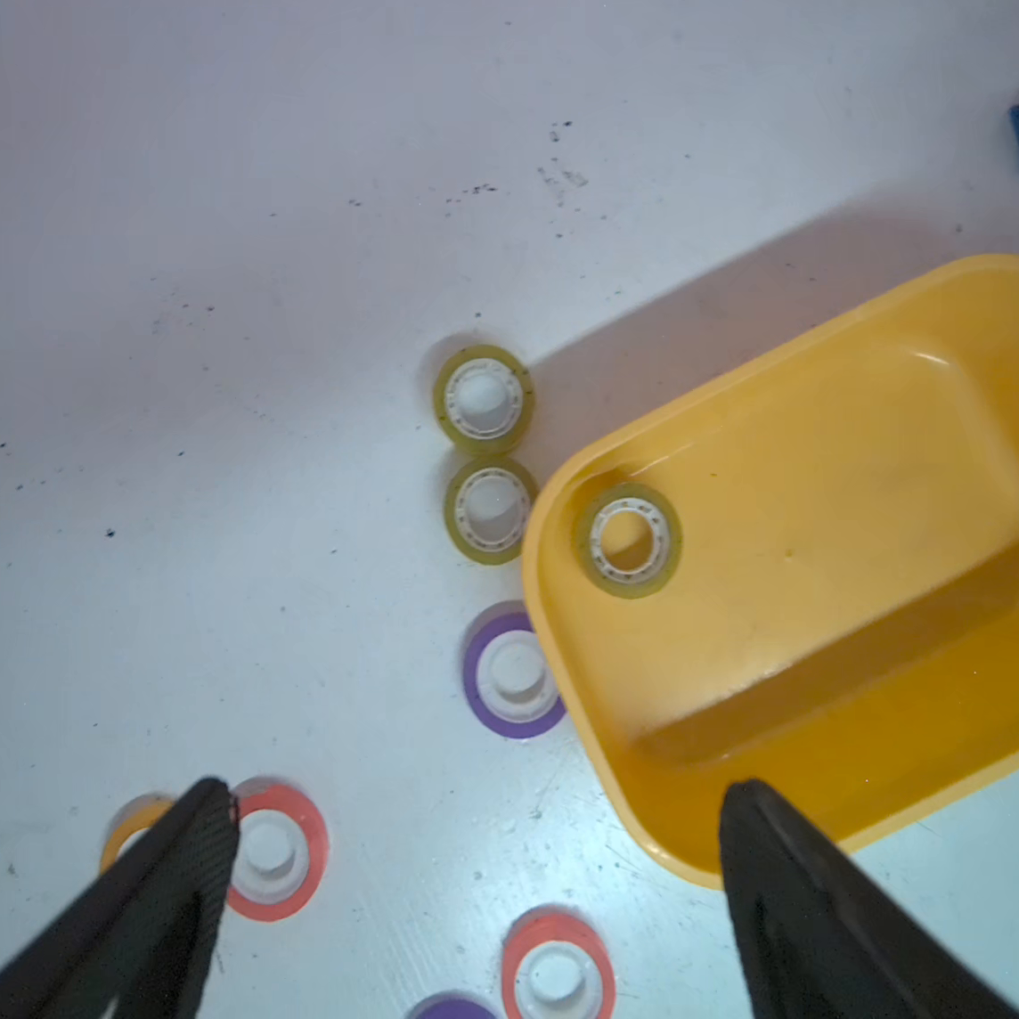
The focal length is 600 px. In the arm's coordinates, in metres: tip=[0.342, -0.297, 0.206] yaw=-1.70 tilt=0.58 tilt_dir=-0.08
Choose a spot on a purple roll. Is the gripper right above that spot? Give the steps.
Purple roll: pixel (509, 682)
Going straight down, the gripper lands at: (482, 640)
Error right in the picture: about 0.012 m
Error up in the picture: about -0.019 m
Picture right, in the arm's axes = (cos(yaw), sin(yaw)) = (cos(-1.70), sin(-1.70)) = (-0.129, -0.992)
Picture up, in the arm's axes = (-sin(yaw), cos(yaw)) = (0.992, -0.129)
Move = error right * picture right + error up * picture up = 0.012 * (-0.129, -0.992) + (-0.019) * (0.992, -0.129) = (-0.020, -0.009) m
Goal = tip + move = (0.342, -0.297) + (-0.020, -0.009) = (0.322, -0.306) m
Length of the move = sqrt((-0.020)^2 + (-0.009)^2) = 0.022 m
Lined up (within 0.02 m)? 0.022 >= 0.02, so no
